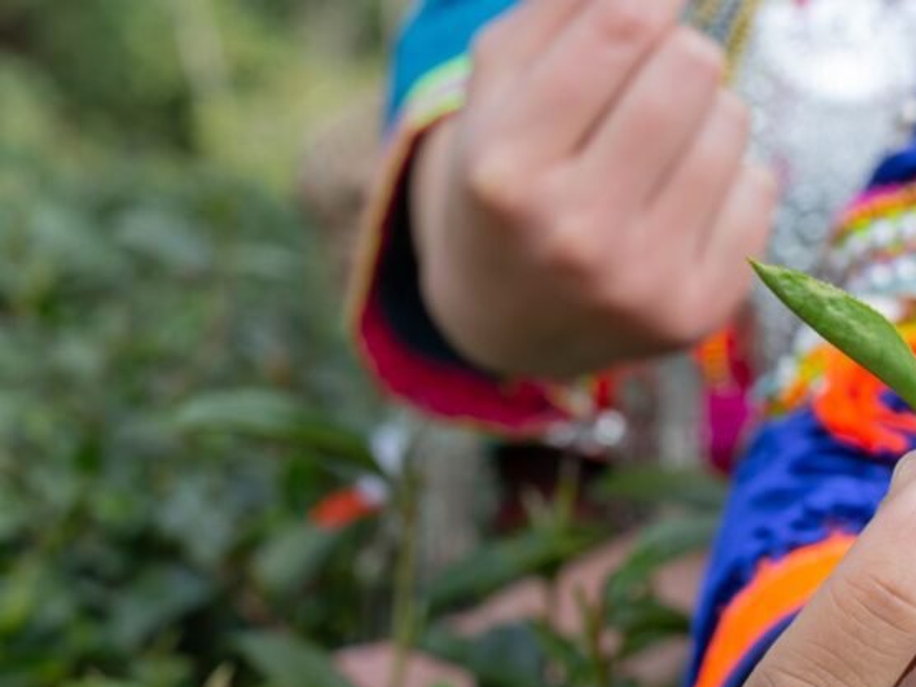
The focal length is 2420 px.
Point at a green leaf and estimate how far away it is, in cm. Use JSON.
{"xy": [274, 424], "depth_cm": 75.7}
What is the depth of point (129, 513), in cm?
86.9
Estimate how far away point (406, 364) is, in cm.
84.3
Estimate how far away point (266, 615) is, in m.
0.870
